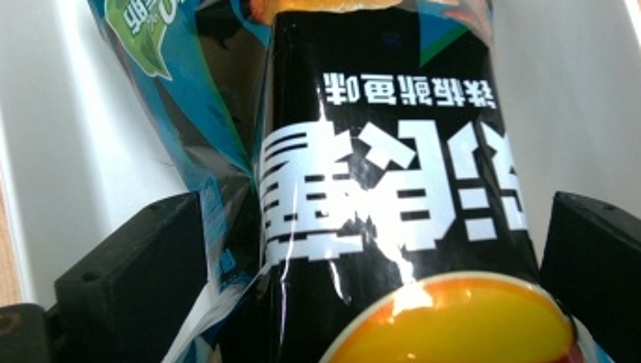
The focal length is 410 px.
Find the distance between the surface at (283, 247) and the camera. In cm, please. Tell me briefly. 6.4 cm.
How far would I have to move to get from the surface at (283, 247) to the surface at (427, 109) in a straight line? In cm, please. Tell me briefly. Best guess: 3.8 cm.
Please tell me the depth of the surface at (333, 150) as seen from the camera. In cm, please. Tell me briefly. Around 7.4 cm.
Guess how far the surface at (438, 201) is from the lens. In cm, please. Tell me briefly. About 7.2 cm from the camera.
